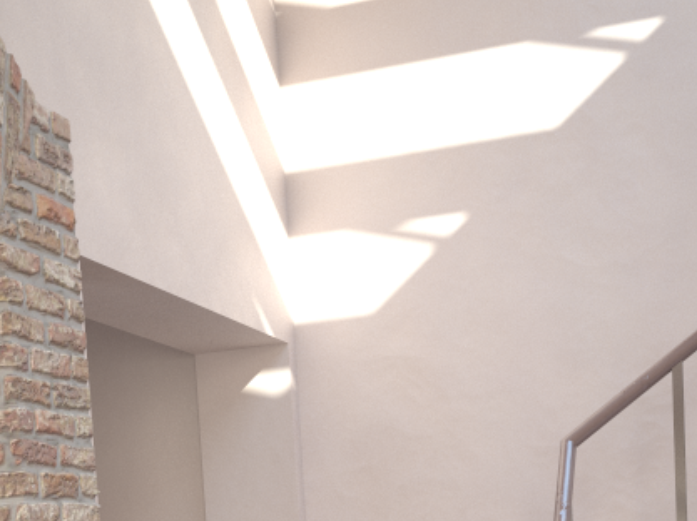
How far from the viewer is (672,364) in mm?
4779

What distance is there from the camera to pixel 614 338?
576 cm

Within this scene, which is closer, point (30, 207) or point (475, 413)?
point (30, 207)

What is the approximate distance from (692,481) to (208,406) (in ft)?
6.12

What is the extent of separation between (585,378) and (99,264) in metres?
2.07

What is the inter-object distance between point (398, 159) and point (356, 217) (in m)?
0.25

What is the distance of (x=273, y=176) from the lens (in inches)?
240

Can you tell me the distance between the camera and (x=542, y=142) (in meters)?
5.97

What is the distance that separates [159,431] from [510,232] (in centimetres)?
155

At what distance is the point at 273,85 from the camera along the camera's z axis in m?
6.22

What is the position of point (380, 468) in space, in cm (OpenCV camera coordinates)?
(13, 76, 592)

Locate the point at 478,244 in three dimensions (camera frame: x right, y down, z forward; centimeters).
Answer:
(48, -5, 597)

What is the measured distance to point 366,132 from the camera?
6.17 m

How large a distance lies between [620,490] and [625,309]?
637 millimetres

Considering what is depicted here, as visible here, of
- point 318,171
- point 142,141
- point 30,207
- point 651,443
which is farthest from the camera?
point 318,171

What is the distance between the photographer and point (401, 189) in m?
6.09

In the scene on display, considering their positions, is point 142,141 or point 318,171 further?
point 318,171

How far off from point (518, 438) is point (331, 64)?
157 cm

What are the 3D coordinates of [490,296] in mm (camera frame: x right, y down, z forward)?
(524, 135, 5920)

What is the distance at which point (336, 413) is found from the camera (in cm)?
601

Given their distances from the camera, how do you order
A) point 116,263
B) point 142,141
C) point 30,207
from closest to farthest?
1. point 30,207
2. point 116,263
3. point 142,141

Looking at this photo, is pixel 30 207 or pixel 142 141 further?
pixel 142 141

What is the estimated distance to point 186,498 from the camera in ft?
20.1
